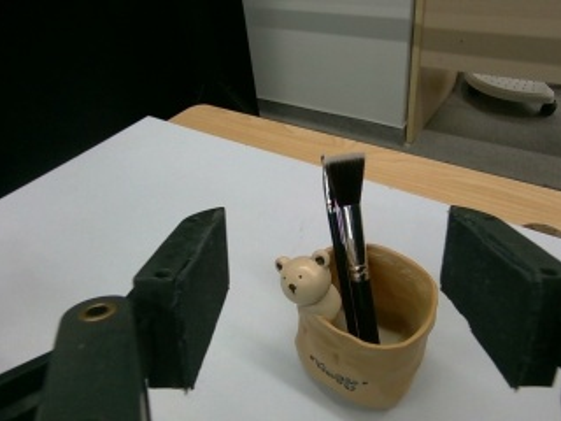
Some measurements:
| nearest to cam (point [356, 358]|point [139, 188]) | point [356, 358] |
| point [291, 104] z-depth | 1724 mm |
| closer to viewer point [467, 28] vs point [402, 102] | point [467, 28] |
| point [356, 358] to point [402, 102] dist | 1409 mm |
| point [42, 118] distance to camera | 1087 mm |
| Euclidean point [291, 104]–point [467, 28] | 774 mm |
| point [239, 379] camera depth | 261 mm |
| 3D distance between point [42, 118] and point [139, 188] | 832 mm |
